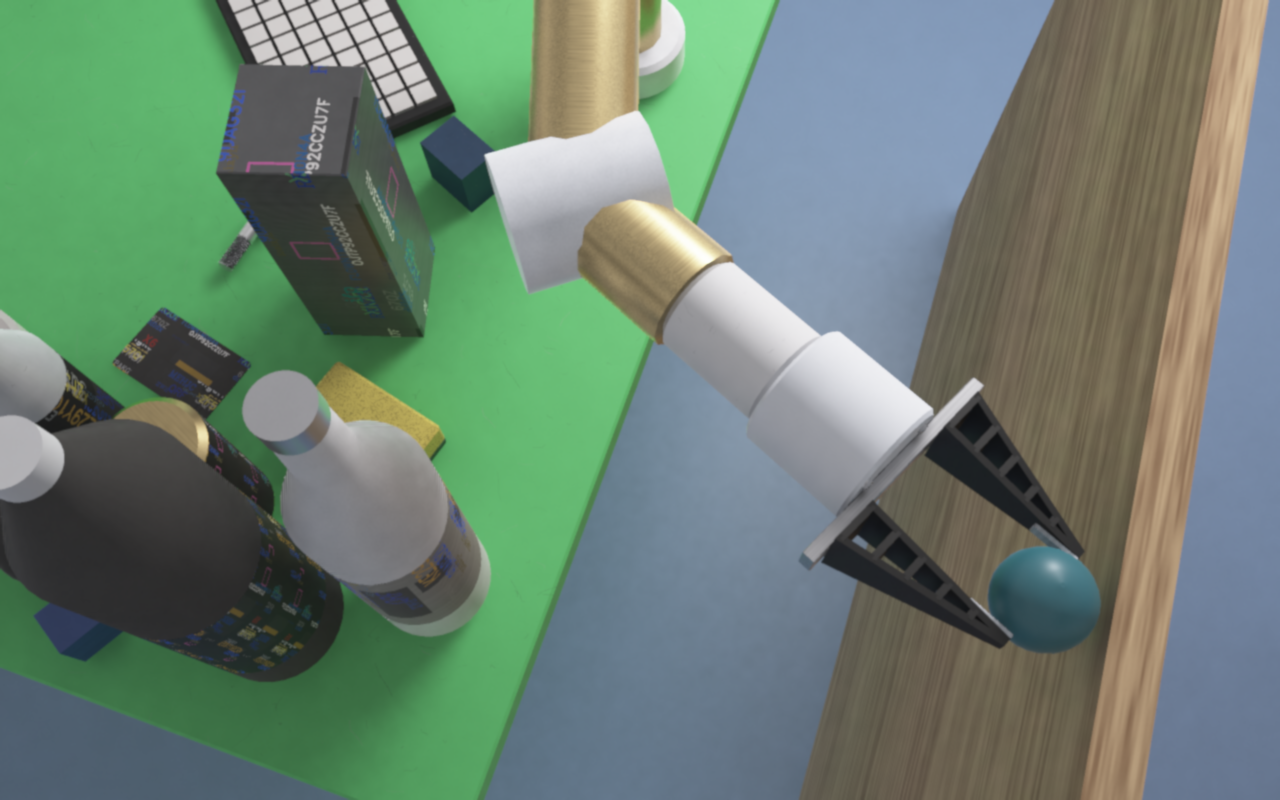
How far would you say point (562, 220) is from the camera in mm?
449

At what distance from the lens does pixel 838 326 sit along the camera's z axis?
4.821 ft

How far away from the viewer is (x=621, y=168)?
1.478 feet

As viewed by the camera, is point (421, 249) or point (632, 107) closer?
point (632, 107)

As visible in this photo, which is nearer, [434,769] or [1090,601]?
[1090,601]

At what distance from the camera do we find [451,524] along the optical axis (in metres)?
0.574

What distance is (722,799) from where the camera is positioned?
1.245 metres

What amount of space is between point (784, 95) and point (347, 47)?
905 mm

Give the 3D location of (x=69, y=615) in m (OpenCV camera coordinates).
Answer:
(-0.352, 0.133, 0.667)

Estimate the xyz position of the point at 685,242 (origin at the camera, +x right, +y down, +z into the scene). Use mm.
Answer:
(19, -65, 444)

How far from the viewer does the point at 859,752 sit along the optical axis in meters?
0.900

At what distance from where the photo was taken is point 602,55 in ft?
1.539

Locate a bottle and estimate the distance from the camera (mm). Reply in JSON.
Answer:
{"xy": [370, 508], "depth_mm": 495}

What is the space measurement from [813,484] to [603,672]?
935 mm

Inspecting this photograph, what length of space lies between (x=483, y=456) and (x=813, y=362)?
14.43 inches

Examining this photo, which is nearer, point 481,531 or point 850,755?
point 481,531

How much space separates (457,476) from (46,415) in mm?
249

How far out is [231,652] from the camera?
23.16 inches
